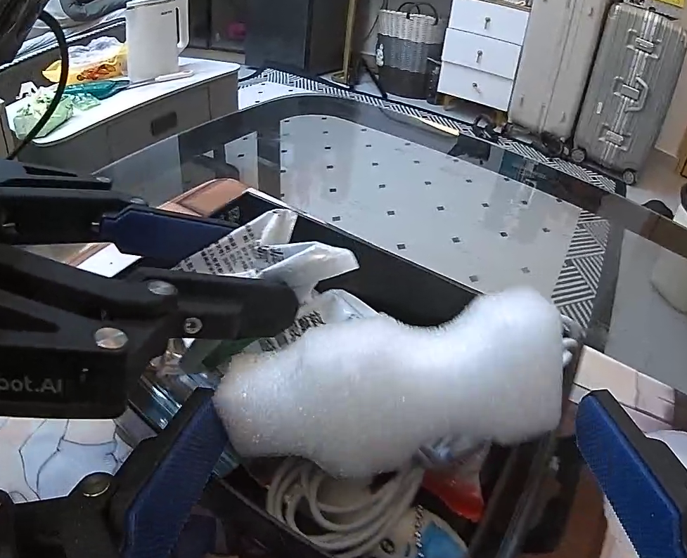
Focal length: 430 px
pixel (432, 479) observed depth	5.8in.
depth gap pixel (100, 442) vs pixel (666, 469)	4.7in.
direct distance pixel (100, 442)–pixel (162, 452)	5.4in.
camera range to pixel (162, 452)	3.2in.
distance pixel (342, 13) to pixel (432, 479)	94.2in.
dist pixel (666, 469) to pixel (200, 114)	44.1in.
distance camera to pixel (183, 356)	5.7in.
